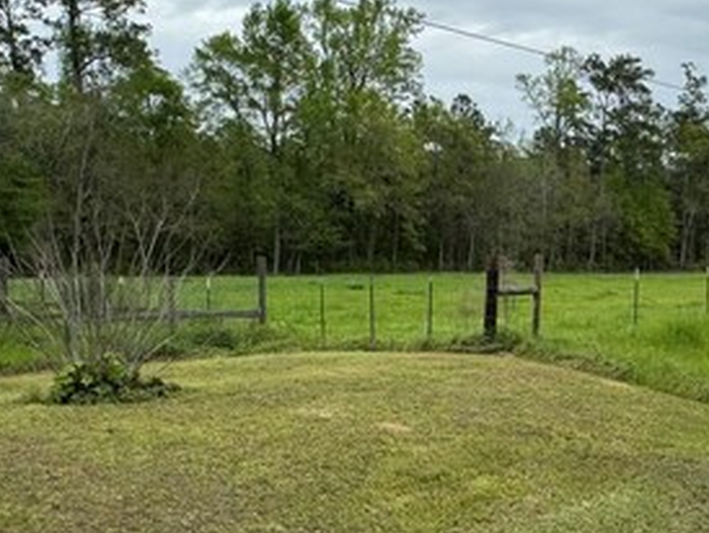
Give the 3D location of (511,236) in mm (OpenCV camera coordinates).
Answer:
(8673, -1637, 58174)

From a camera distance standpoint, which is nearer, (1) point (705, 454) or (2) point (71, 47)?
(1) point (705, 454)

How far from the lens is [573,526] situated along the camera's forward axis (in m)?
6.74

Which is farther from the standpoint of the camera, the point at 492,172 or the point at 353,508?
the point at 492,172

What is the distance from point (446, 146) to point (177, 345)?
4553 centimetres

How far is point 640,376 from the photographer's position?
13.3 metres

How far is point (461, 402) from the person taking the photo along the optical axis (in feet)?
32.6

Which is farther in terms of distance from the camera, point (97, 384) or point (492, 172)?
point (492, 172)

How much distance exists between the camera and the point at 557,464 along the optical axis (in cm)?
822

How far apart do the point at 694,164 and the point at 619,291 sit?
37802mm

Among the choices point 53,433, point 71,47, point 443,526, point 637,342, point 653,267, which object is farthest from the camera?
point 653,267

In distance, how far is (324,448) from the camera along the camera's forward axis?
7748 mm

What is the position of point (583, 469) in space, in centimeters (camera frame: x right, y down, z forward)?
(180, 160, 819)

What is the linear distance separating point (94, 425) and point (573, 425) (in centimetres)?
412

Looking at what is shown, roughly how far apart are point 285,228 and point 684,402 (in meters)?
40.7

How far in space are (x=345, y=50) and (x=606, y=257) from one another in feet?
73.5

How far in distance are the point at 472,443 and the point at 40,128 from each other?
34.6 meters

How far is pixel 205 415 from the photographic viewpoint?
8.69 m

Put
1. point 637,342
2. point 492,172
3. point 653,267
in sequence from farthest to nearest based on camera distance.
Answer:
point 653,267 > point 492,172 > point 637,342

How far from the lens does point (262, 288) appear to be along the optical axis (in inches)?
648

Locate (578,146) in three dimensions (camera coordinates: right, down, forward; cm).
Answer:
(1494, -803, 6975)

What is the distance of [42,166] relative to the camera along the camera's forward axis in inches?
1622

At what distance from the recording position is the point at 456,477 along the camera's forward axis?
24.8 feet
